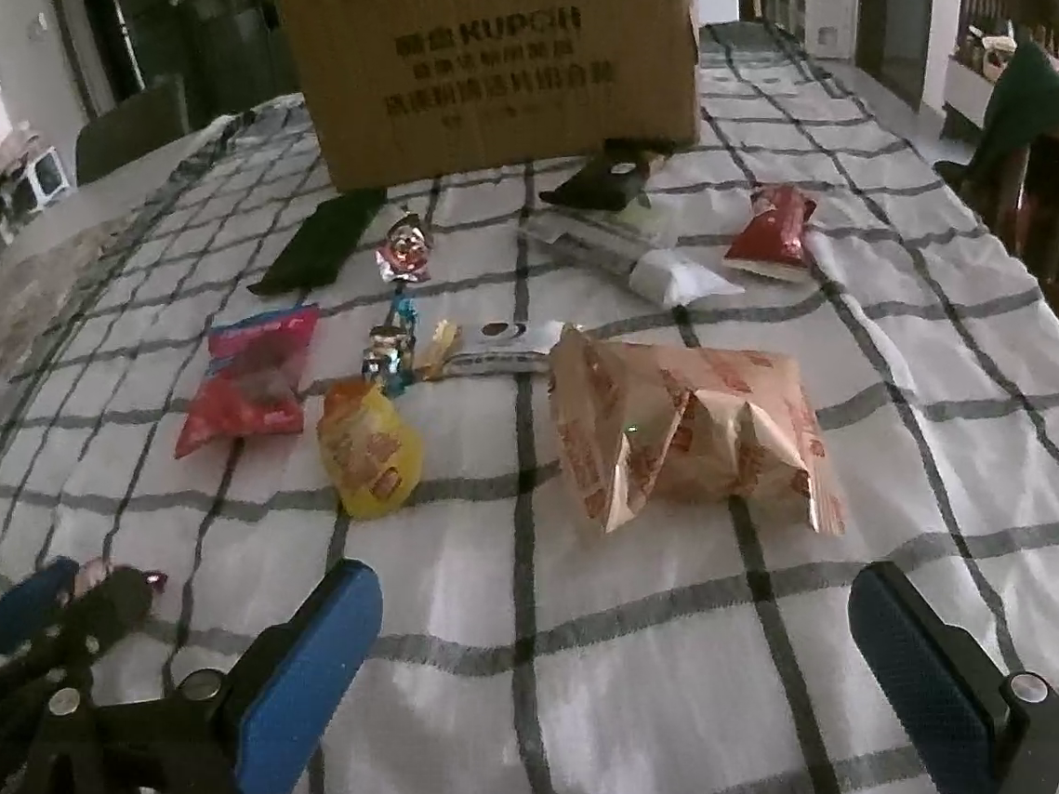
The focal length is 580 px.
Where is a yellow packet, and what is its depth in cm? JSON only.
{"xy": [366, 447], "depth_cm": 15.9}
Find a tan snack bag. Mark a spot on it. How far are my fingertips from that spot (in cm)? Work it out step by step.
Where the fingertips would meet: pixel (621, 551), depth ≈ 12.9 cm
Tan snack bag: pixel (661, 421), depth ≈ 13.1 cm
Forward = object depth − fingertip depth = 13.1 − 12.9 = 0.2 cm
Right of the fingertips ≈ 0.9 cm
Down from the fingertips ≈ -3.0 cm
Straight-line distance = √(forward² + right² + down²) = √(0.2² + 0.9² + (-3.0)²) = 3.1 cm
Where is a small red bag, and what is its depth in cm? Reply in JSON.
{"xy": [770, 245], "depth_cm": 21.8}
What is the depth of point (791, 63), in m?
0.446
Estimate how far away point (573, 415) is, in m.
0.149
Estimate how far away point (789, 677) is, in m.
0.119
